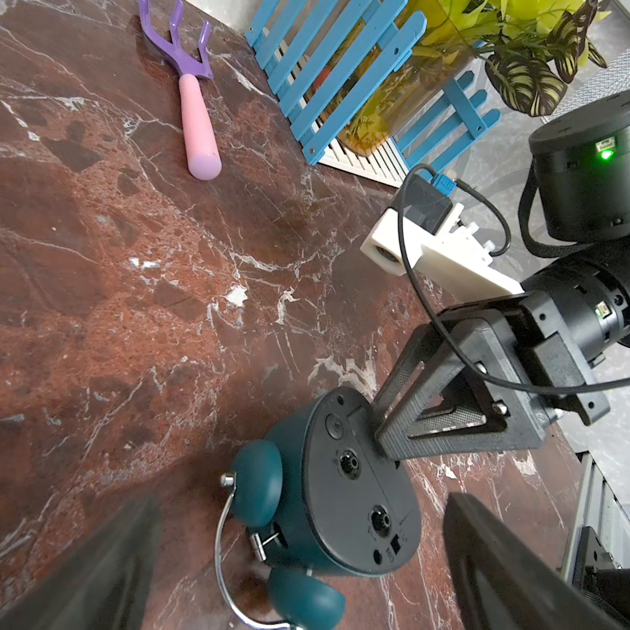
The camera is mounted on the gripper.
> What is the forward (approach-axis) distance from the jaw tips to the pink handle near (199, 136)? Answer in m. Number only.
0.24
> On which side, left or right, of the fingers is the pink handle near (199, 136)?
left
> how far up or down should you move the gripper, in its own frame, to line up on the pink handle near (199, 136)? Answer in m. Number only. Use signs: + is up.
0.08
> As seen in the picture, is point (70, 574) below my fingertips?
yes
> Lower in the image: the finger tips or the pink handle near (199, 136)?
the finger tips
